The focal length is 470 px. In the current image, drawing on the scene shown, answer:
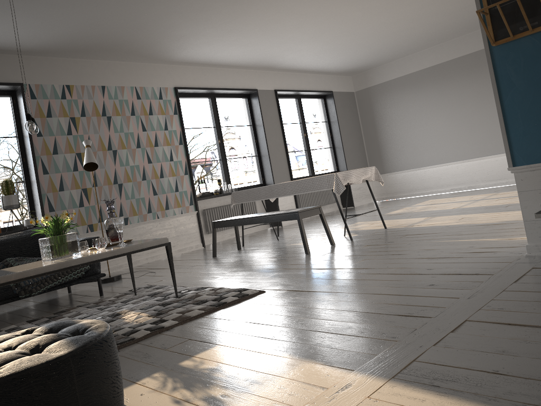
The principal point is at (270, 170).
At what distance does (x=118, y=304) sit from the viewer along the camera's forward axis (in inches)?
155

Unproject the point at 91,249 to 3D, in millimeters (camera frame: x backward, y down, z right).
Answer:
(-3920, 656, -1504)

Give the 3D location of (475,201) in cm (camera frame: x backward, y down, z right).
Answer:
(-699, 46, 306)

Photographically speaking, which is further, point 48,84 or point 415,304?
point 48,84

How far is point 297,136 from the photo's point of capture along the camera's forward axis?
56.0 meters

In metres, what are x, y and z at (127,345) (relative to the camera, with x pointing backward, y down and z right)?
(-2.69, 1.01, -0.82)

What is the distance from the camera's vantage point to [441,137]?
966 centimetres

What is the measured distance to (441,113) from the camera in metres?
9.60

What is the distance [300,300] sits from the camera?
3.02 meters

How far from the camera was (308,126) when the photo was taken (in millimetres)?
57610

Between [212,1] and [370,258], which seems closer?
[370,258]

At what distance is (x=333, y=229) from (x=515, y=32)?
4.12m

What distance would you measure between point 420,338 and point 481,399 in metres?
0.58

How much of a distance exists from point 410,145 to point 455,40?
7.52ft

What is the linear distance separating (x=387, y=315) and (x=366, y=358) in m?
0.53

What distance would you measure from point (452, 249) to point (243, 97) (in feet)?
19.1

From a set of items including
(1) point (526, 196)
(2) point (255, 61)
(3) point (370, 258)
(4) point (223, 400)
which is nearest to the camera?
(4) point (223, 400)

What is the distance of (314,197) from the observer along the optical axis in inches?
385

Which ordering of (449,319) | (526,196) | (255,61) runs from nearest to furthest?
(449,319), (526,196), (255,61)

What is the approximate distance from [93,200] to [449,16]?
6259 mm

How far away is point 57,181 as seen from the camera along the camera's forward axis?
6084 mm

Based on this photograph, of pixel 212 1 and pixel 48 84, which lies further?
pixel 48 84

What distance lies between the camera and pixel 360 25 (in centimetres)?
731
